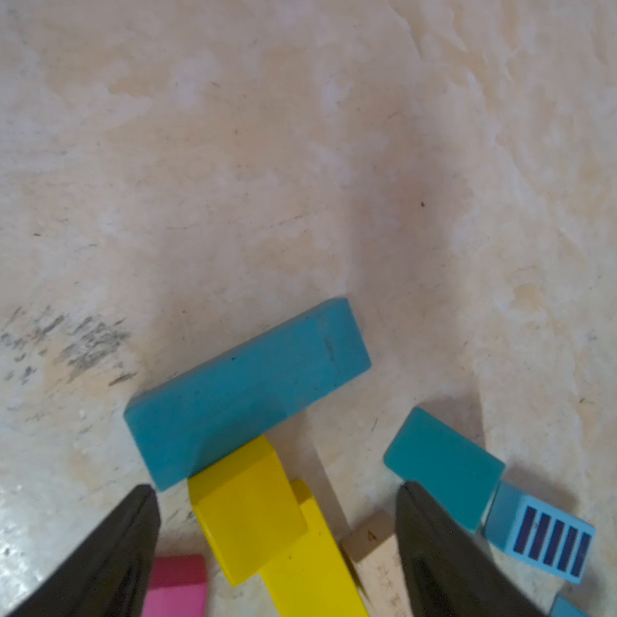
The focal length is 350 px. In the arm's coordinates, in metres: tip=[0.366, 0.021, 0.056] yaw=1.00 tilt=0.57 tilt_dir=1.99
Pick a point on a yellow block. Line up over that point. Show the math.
Yellow block: pixel (244, 502)
Where the gripper would land: (257, 472)
Gap right in the image: about -0.005 m
Gap up in the image: about -0.008 m
Image right, in the arm's axes = (cos(yaw), sin(yaw)) = (cos(1.00), sin(1.00)) = (0.540, 0.841)
Image up, in the arm's axes = (-sin(yaw), cos(yaw)) = (-0.841, 0.540)
Move = gap right * image right + gap up * image up = -0.005 * (0.540, 0.841) + (-0.008) * (-0.841, 0.540) = (0.004, -0.009) m
New position = tip + move = (0.366, 0.021) + (0.004, -0.009) = (0.370, 0.012) m
Length of the move = sqrt(0.004^2 + (-0.009)^2) = 0.010 m
Lined up already (within 0.02 m)? 0.010 < 0.02, so yes
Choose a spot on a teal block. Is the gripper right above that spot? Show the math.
Teal block: pixel (432, 457)
Where the gripper would land: (257, 472)
Gap right in the image: about 0.084 m
Gap up in the image: about -0.012 m, ignoring height (the point only appears above the landing spot because of the viewpoint)
Image right, in the arm's axes = (cos(yaw), sin(yaw)) = (cos(1.00), sin(1.00)) = (0.540, 0.841)
Image up, in the arm's axes = (-sin(yaw), cos(yaw)) = (-0.841, 0.540)
Move = gap right * image right + gap up * image up = 0.084 * (0.540, 0.841) + (-0.012) * (-0.841, 0.540) = (0.055, 0.064) m
New position = tip + move = (0.366, 0.021) + (0.055, 0.064) = (0.421, 0.085) m
Length of the move = sqrt(0.055^2 + 0.064^2) = 0.084 m
Lined up (within 0.02 m)? 0.084 >= 0.02, so no
